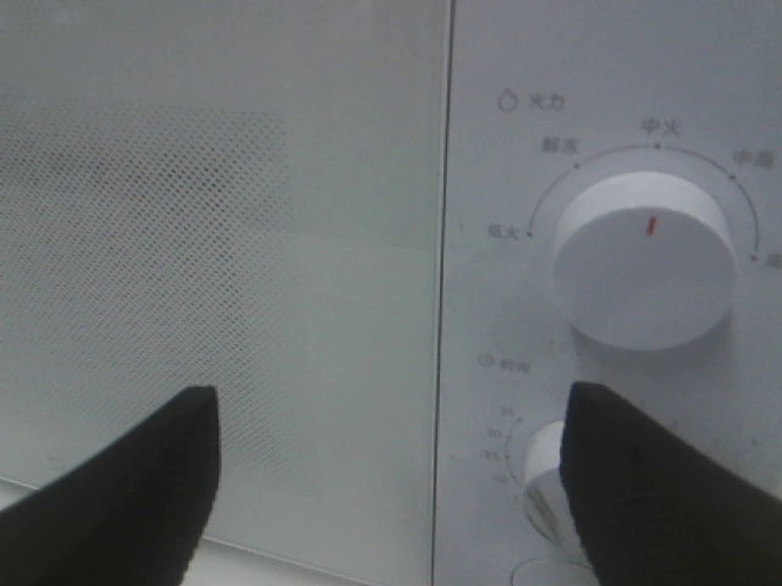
In the camera picture, the jaws need to travel toward the round button at pixel (644, 259) by going up.
With respect to the fingers, the round button at pixel (644, 259) is located on the right.
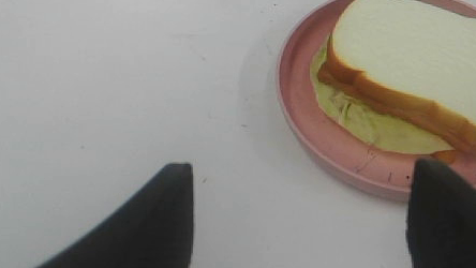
With respect to the fingers, the pink plate at pixel (383, 173) is located on the right.
